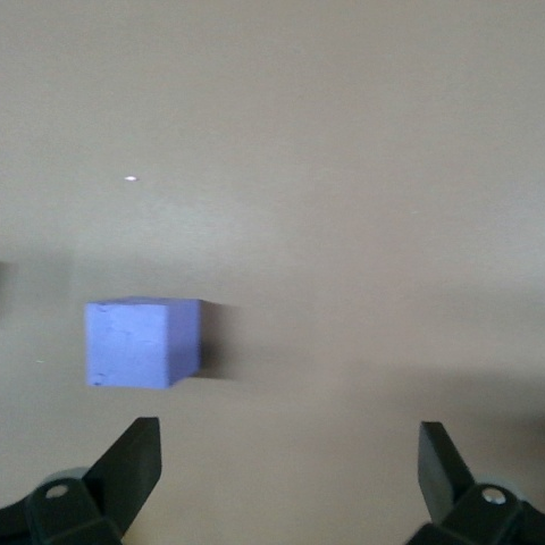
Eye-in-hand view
Prompt: what depth is the purple block at
Use centimeters.
Response: It's 30.9 cm away.

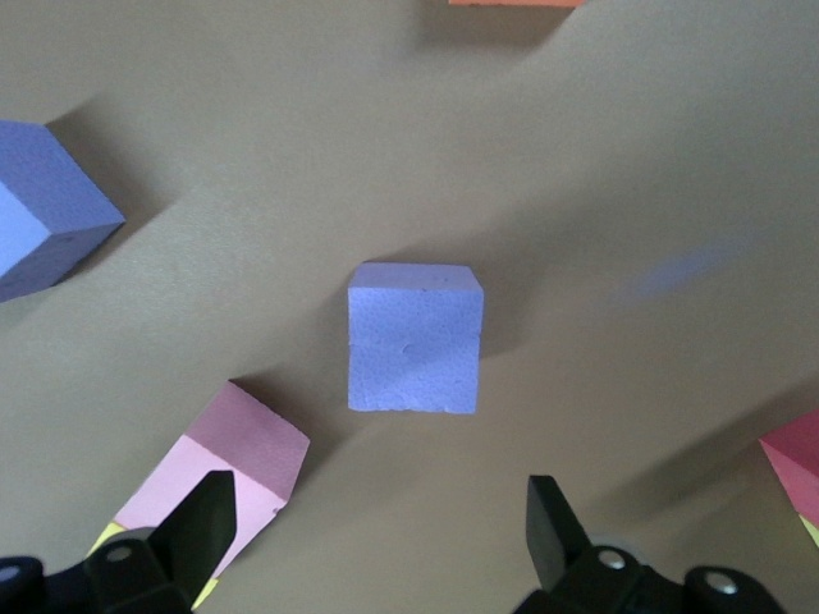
Prompt: what depth is the pink block at column 791, row 447 at
Use centimeters.
Response: It's 28.8 cm away.

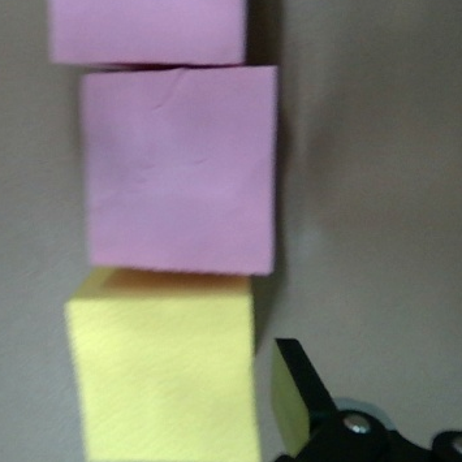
Prompt: what depth is the yellow block at
Use centimeters.
Response: It's 16.3 cm away.

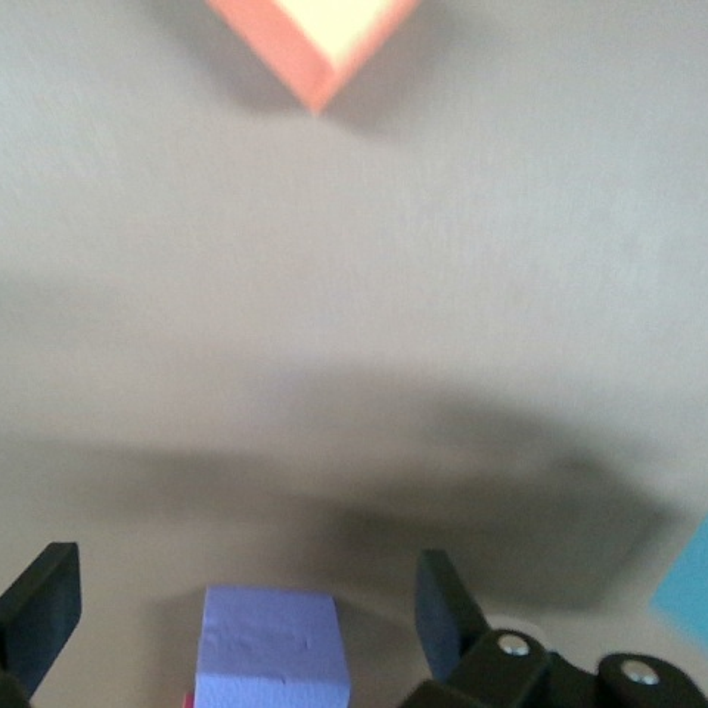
Prompt: what depth is the pink block at column 314, row 43 at
Use centimeters.
Response: It's 17.4 cm away.

